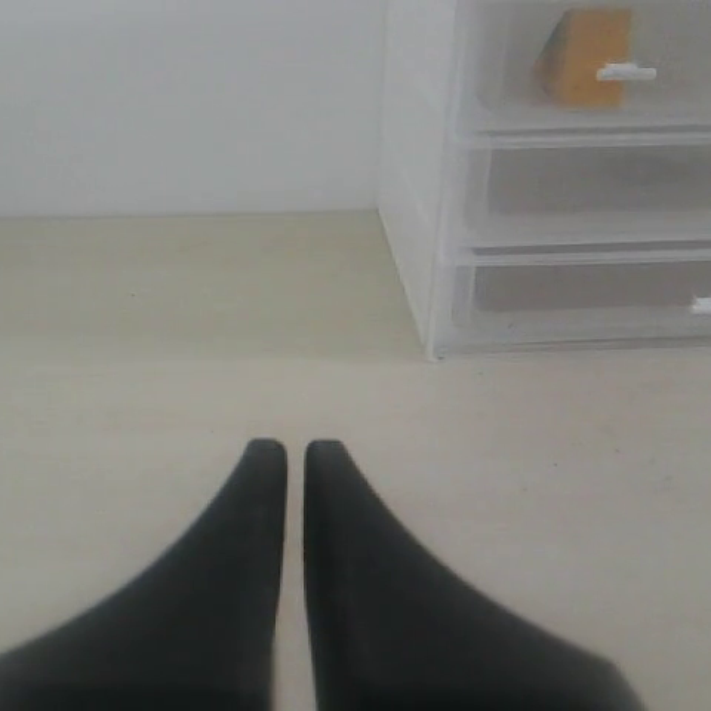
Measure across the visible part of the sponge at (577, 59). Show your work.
Actual size ≈ 4.9 cm
Edges: (538, 59), (628, 59)
Size in the image = 628 - 538 = 90 px
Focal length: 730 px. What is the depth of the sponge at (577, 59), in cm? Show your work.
Depth = focal length · actual size / size in the image = 730 · 4.9 / 90 = 39.7 cm
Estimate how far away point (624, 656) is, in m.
0.302
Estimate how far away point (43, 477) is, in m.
0.395
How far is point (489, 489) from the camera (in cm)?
38.3
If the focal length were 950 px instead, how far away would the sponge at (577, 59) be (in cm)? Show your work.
Depth = focal length · actual size / size in the image = 950 · 4.9 / 90 = 51.7 cm
